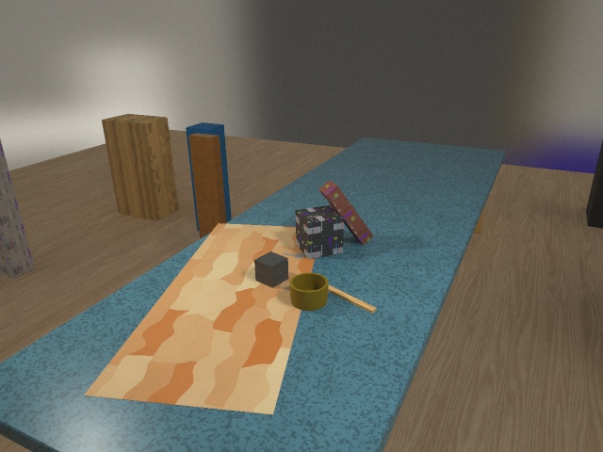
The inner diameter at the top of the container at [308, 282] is 2.5 inches.
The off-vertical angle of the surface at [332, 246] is 0 degrees.
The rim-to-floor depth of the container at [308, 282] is 1.3 inches.
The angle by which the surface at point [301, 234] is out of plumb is 0 degrees.
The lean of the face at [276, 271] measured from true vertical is 0 degrees.
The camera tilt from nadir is 67 degrees.
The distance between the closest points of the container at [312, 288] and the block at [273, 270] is 1.9 inches.
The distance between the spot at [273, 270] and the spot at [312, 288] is 3.3 inches.
